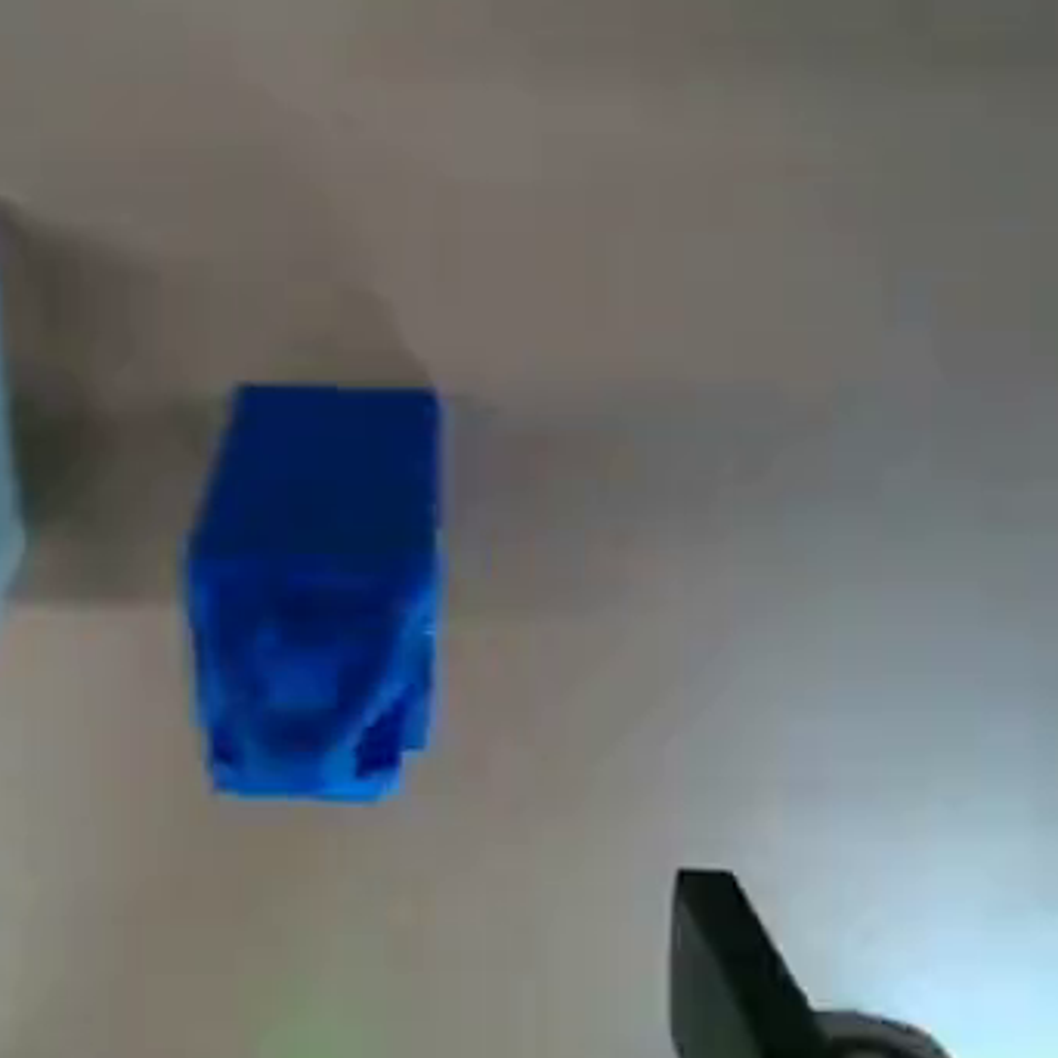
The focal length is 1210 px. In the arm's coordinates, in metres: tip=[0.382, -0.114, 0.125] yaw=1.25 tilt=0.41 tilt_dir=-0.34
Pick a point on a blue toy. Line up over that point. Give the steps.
Blue toy: at (313, 558)
Going straight down, the gripper lands at: (350, 625)
Gap right in the image ≈ -0.007 m
Gap up in the image ≈ 0.007 m
Image right, in the arm's axes = (cos(yaw), sin(yaw)) = (cos(1.25), sin(1.25)) = (0.315, 0.949)
Image up, in the arm's axes = (-sin(yaw), cos(yaw)) = (-0.949, 0.315)
Move = gap right × image right + gap up × image up = -0.007 × (0.315, 0.949) + 0.007 × (-0.949, 0.315) = (-0.009, -0.004) m
Goal = tip + move = (0.382, -0.114) + (-0.009, -0.004) = (0.373, -0.118) m
Length of the move = √((-0.009)² + (-0.004)²) = 0.010 m
Lined up to begin with (within 0.02 m)? 0.010 < 0.02, so yes
